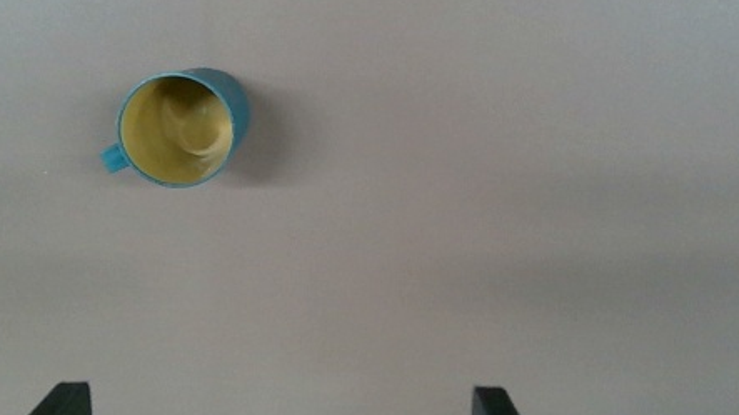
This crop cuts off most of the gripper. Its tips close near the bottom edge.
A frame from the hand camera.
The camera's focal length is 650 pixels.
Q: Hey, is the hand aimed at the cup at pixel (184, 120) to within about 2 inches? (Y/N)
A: N
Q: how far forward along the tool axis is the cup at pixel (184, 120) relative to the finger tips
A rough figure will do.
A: 39 centimeters
